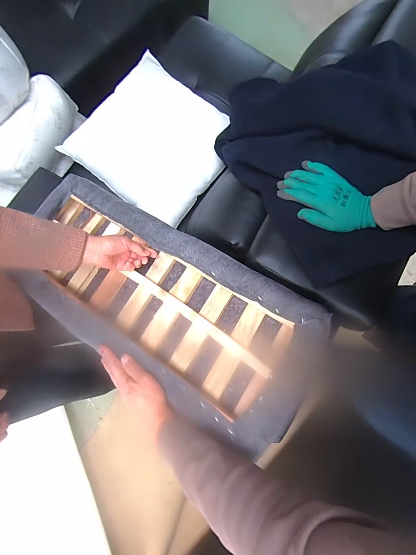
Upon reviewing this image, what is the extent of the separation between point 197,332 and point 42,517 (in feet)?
5.57

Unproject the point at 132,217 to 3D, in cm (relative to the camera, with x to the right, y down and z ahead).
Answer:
(-18.1, -14.4, 60.1)

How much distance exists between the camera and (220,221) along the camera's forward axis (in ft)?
2.23

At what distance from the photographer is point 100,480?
3.758 feet

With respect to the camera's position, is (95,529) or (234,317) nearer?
(234,317)

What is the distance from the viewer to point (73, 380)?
82.5cm

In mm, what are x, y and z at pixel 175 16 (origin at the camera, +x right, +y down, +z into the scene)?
(-131, -1064, 1024)

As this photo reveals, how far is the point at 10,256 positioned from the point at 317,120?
0.63 metres

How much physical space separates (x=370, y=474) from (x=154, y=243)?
0.66m

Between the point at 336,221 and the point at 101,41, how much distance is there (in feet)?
4.19

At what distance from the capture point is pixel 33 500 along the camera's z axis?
1.39 meters

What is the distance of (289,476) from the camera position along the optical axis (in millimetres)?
511

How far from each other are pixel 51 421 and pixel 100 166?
1.70 m

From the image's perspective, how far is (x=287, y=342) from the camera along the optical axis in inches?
18.05

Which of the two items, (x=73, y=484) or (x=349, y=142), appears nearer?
(x=349, y=142)

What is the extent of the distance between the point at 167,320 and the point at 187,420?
0.673ft

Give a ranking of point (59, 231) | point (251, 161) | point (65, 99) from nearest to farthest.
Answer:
point (59, 231), point (251, 161), point (65, 99)

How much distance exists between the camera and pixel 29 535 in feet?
4.24

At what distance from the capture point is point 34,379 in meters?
0.70

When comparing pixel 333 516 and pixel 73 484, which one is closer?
pixel 333 516

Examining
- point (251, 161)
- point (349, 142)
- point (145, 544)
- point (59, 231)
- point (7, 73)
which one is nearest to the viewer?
point (59, 231)

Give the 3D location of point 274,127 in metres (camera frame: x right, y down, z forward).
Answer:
(0.154, -0.349, 0.584)

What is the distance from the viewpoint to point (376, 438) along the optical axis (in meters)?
0.56
